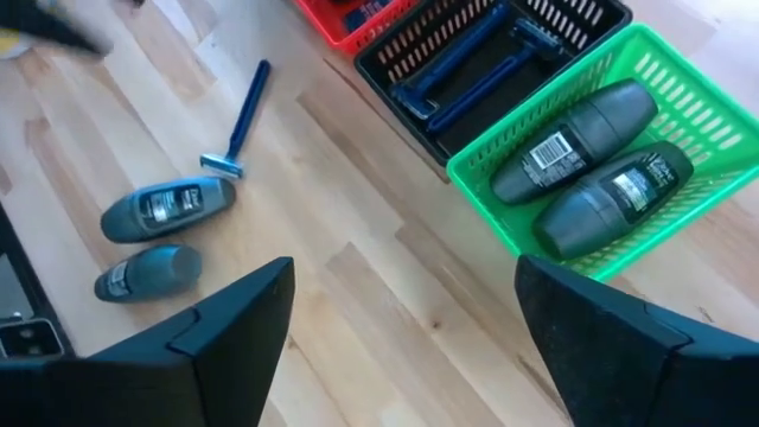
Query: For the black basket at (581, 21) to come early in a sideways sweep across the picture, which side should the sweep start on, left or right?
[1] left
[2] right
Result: [2]
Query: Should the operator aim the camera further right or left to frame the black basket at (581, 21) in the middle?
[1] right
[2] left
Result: [1]
